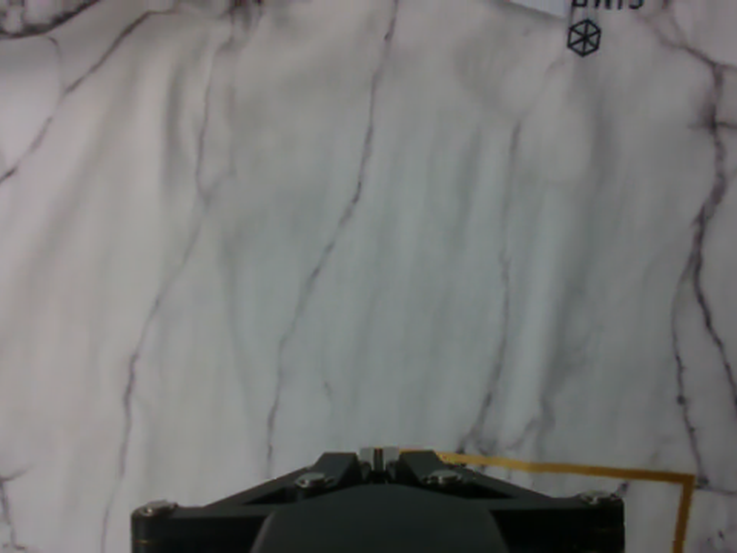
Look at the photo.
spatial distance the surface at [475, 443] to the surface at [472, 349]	5.2 cm
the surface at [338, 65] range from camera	37.2 cm
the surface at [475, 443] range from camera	38.0 cm
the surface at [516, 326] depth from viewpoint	37.0 cm
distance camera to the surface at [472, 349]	37.6 cm
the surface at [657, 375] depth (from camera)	36.1 cm
